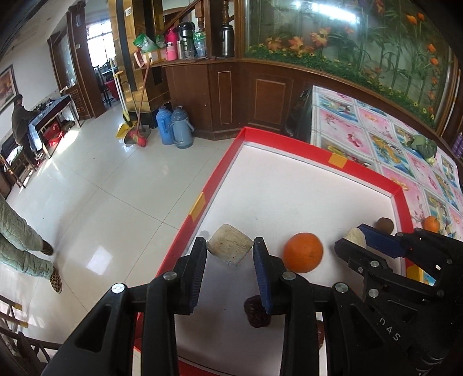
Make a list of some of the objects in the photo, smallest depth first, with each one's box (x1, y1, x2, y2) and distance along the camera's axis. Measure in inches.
- dried red date: [244, 295, 271, 328]; 4.1 in
- orange fruit: [282, 233, 323, 273]; 4.7 in
- red and white tray: [158, 128, 413, 376]; 7.6 in
- pink thermos: [166, 42, 177, 61]; 44.3 in
- blue thermos: [156, 106, 173, 145]; 52.9 in
- blue thermos: [169, 106, 194, 149]; 54.4 in
- broom: [126, 58, 152, 147]; 62.2 in
- yellow dustpan: [116, 121, 137, 139]; 68.8 in

